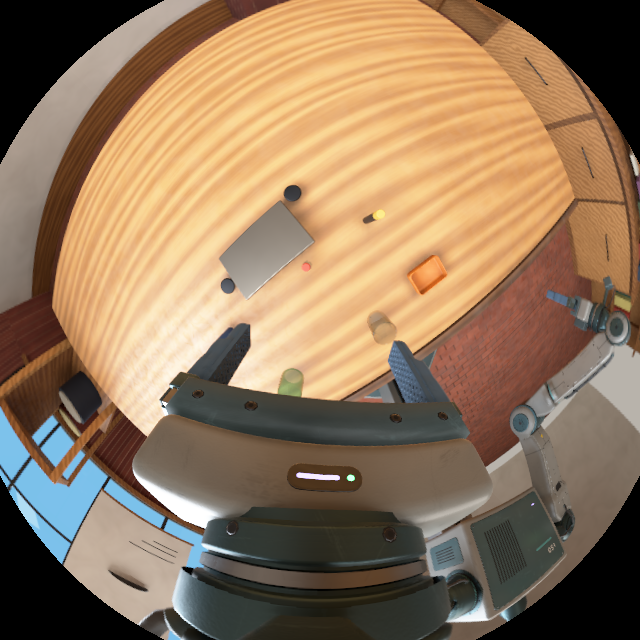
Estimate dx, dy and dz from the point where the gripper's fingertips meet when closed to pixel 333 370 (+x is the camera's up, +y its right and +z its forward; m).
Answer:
(-0.122, 0.036, 0.419)

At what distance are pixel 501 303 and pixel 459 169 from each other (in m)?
1.368

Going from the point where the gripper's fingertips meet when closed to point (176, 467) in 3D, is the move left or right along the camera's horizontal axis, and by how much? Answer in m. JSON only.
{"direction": "left", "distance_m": 0.038}

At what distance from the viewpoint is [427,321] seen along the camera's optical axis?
20.74 inches

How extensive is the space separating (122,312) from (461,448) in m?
0.888

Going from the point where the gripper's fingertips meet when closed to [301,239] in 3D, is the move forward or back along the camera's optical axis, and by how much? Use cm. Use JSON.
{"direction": "forward", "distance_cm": 25.4}

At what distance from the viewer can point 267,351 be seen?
0.564 metres

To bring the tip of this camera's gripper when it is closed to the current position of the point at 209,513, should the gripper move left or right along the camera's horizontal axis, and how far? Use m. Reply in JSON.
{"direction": "left", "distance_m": 0.028}

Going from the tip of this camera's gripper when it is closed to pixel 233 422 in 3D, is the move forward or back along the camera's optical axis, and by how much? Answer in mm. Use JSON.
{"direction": "back", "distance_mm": 105}

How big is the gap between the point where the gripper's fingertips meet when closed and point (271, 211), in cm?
37.6

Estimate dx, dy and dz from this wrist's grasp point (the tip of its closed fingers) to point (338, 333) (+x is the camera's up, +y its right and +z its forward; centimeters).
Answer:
(-1.6, 4.6, 37.9)

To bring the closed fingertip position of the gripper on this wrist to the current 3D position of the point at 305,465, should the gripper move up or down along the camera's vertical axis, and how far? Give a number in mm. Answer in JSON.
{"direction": "down", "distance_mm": 19}

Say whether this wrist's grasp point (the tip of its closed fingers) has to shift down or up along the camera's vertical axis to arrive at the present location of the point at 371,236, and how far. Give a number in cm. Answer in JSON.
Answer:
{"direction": "up", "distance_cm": 20.9}

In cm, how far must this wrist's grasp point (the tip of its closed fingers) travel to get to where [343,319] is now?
37.0

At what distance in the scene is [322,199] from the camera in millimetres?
427

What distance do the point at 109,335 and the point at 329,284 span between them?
2.910 feet

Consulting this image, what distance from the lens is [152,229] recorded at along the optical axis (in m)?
0.439

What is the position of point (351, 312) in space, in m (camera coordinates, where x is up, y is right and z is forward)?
(0.018, 0.077, 0.521)

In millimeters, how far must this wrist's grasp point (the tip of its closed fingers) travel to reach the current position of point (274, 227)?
352

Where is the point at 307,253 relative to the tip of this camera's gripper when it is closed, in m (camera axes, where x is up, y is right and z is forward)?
(0.170, -0.030, 0.309)
